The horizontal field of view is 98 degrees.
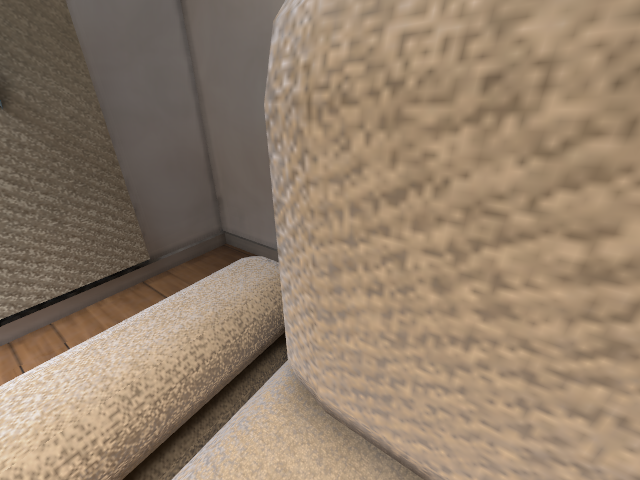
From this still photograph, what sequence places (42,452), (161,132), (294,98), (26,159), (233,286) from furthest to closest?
(161,132), (26,159), (233,286), (42,452), (294,98)

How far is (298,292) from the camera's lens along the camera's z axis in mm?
250

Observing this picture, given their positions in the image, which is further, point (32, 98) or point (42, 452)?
point (32, 98)

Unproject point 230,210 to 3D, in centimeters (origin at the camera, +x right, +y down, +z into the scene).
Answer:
(-57.1, -18.8, 176.4)

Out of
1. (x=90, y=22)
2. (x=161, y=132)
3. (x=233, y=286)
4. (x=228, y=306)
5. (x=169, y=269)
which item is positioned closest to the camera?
(x=228, y=306)

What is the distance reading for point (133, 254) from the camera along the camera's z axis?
140.1 cm

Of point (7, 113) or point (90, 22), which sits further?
point (90, 22)

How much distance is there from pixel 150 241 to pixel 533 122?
68.58 inches

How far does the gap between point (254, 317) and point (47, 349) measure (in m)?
1.20

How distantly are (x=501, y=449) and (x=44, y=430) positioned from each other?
0.39 meters

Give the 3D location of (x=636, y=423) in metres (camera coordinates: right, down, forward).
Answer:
(0.147, 0.085, 0.128)

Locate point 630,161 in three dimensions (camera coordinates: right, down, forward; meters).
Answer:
(0.112, -0.028, 0.100)

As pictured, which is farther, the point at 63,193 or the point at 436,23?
the point at 63,193

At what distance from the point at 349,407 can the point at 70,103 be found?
1466 mm

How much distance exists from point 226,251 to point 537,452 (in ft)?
5.87

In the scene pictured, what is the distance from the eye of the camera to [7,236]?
1.03 m

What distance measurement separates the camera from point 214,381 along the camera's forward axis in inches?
14.85

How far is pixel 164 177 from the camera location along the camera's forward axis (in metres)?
1.50

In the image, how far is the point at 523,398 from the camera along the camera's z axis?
0.512 ft

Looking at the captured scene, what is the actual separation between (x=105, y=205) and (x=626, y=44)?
1.58 m

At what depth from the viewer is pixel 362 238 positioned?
18.0 cm

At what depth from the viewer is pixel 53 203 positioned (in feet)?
3.64

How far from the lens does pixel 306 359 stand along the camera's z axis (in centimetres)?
28.0
